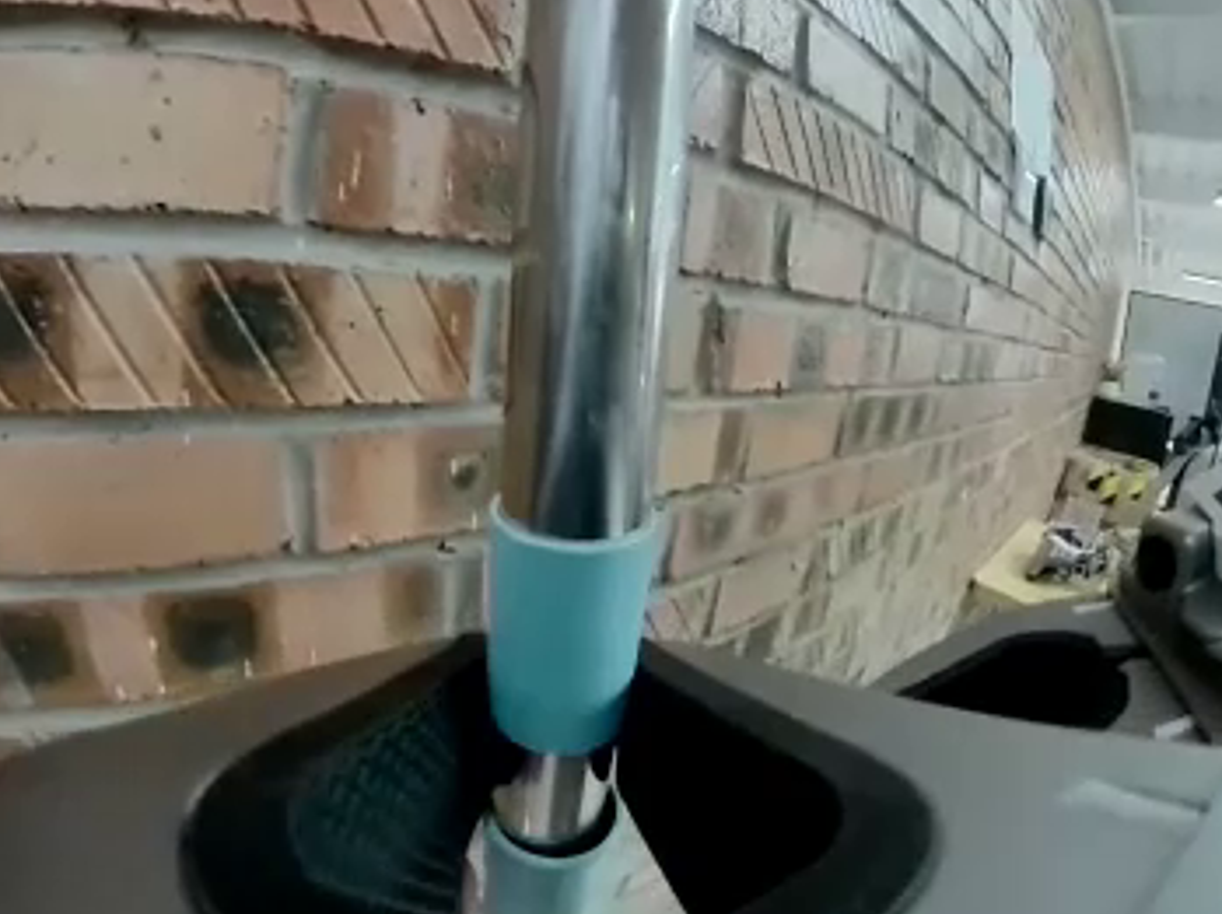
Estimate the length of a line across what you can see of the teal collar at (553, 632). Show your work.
Physical size ≈ 2.4 cm
Endpoints: (488, 628), (638, 638)
Size in the image = sqrt((638 - 488)^2 + (638 - 628)^2) = 150 px
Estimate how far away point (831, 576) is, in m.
0.434
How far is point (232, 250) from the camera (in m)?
0.150
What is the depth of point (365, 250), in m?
0.172
